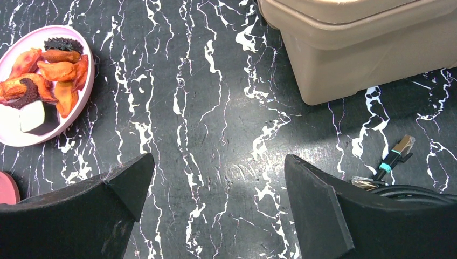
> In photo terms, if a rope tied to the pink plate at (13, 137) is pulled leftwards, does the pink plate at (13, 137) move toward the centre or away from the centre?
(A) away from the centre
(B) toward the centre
(A) away from the centre
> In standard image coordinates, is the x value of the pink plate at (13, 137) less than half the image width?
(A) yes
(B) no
(A) yes
